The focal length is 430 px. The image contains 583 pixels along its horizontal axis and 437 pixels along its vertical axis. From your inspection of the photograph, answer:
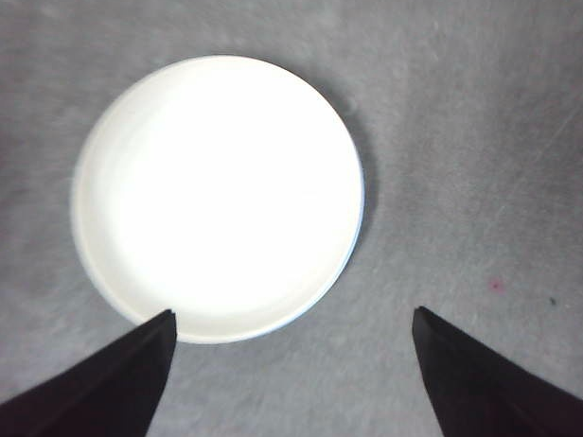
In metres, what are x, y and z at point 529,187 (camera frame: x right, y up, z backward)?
(0.169, 0.022, -0.304)

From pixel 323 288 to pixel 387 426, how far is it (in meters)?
0.103

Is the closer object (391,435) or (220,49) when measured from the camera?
(391,435)

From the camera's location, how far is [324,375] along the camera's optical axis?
0.301m

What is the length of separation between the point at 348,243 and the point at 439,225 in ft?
0.232

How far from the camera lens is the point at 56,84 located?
37.1 cm

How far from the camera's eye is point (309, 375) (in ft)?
0.991

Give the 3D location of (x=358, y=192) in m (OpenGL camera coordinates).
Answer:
(0.046, 0.018, -0.296)

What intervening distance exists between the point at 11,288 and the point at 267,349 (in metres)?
0.213

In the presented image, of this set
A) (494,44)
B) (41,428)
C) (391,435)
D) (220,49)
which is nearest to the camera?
(41,428)

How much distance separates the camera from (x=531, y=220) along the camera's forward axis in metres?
0.300

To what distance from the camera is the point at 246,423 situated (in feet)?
0.993

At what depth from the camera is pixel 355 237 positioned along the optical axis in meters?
0.291

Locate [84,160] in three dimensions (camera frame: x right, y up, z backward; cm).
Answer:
(-16.4, 4.6, -34.2)

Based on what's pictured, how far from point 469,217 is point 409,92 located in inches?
4.15

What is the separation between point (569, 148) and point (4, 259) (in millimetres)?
442

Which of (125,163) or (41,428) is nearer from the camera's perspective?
(41,428)

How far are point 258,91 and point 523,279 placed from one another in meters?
0.235

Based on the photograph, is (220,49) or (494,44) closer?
(494,44)

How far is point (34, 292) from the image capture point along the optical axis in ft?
1.121

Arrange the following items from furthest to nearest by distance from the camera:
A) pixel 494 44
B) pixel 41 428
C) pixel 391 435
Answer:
pixel 494 44 > pixel 391 435 > pixel 41 428

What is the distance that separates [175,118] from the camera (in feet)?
1.110

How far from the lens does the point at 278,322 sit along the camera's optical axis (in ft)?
0.944
